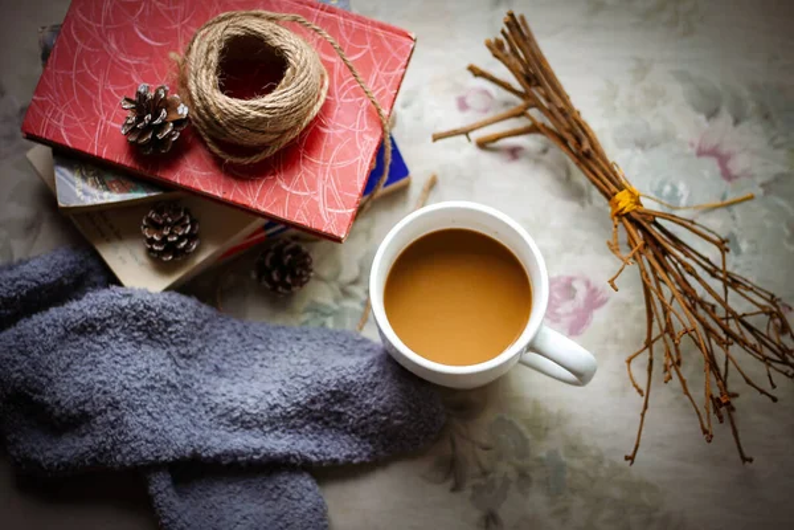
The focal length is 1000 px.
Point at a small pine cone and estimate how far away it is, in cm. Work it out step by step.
Pixel: (154, 118)
Edge pixels: (143, 153), (164, 85)
Size in the image = √((164 - 143)² + (153 - 85)²) = 71 px
Physical size ≈ 3.5 cm
Depth = focal length × physical size / size in the image = 1000 × 3.5 / 71 = 49.3 cm
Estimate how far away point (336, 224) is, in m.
0.505
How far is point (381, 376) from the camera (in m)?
0.534
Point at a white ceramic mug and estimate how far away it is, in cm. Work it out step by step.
Pixel: (531, 339)
Edge pixels: (393, 228), (584, 384)
Size in the image = √((584 - 393)² + (384 - 228)²) = 247 px
Physical size ≈ 12.0 cm
Depth = focal length × physical size / size in the image = 1000 × 12.0 / 247 = 48.6 cm
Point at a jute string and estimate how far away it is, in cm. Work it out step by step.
Pixel: (265, 109)
Edge pixels: (183, 61), (387, 130)
Size in the image = √((387 - 183)² + (130 - 61)²) = 215 px
Physical size ≈ 10.6 cm
Depth = focal length × physical size / size in the image = 1000 × 10.6 / 215 = 49.3 cm
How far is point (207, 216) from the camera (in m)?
0.538
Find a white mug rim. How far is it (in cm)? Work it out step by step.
Pixel: (535, 282)
Edge pixels: (369, 278), (547, 302)
Size in the image = √((547 - 369)² + (302 - 278)²) = 180 px
Physical size ≈ 8.6 cm
Depth = focal length × physical size / size in the image = 1000 × 8.6 / 180 = 47.8 cm
